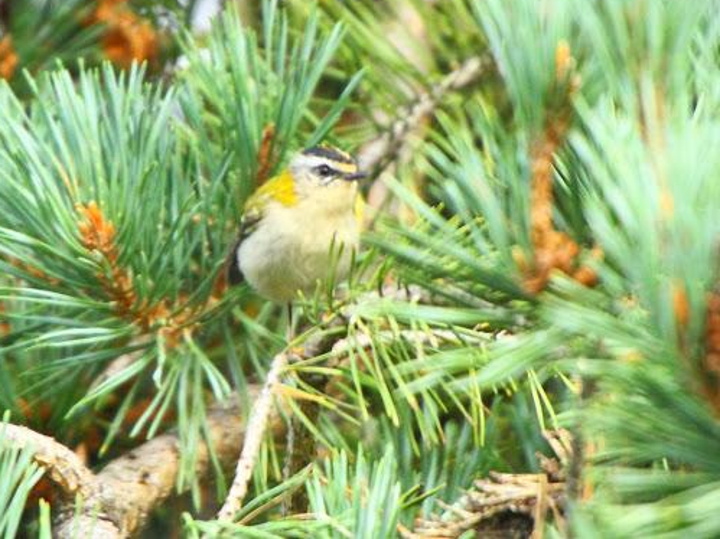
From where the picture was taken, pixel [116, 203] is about 0.61 m away.
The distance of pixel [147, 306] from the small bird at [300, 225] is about 0.17 m.
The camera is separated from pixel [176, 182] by 0.65 m.
